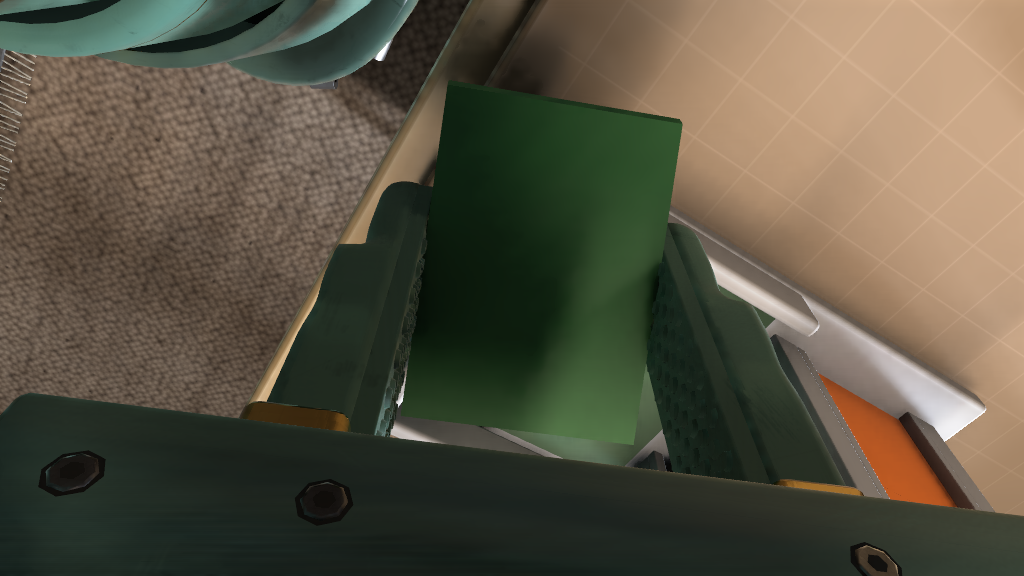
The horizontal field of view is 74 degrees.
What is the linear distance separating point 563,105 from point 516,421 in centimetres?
6.3

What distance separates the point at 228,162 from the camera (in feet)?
3.519

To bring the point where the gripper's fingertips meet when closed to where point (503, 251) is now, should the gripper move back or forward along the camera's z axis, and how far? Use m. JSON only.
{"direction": "back", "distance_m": 0.019}

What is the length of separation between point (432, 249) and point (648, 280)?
0.142 ft

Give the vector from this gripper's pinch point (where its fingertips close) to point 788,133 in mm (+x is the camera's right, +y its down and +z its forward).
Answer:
(76, -35, 49)

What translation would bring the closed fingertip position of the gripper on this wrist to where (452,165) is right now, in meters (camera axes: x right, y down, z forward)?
(-0.017, -0.014, -0.020)

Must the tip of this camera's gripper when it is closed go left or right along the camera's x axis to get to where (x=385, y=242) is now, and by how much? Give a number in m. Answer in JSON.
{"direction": "left", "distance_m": 0.028}

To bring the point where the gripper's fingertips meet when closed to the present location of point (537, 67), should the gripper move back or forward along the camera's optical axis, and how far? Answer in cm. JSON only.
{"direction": "forward", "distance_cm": 3.9}

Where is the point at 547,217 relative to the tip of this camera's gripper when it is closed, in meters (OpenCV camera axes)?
(0.002, -0.004, -0.019)

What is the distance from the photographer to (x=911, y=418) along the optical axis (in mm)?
240

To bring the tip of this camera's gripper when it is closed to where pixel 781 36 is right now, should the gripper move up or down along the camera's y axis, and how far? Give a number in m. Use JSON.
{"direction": "up", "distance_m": 0.059}

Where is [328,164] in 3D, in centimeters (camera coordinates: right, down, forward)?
(-29.0, -19.5, 107.3)

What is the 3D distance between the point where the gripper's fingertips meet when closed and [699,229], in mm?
75

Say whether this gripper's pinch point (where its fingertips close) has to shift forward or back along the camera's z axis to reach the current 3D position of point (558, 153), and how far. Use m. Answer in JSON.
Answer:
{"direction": "back", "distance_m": 0.019}

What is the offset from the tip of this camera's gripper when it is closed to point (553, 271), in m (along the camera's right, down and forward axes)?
(0.003, 0.007, -0.018)

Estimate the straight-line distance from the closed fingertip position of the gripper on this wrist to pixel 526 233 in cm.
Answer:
1.9

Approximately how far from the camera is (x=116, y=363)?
1293mm

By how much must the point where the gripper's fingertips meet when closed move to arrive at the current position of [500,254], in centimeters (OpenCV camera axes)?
(-0.8, 0.4, -1.9)

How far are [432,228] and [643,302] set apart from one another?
44 mm

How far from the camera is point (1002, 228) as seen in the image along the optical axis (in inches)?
8.54
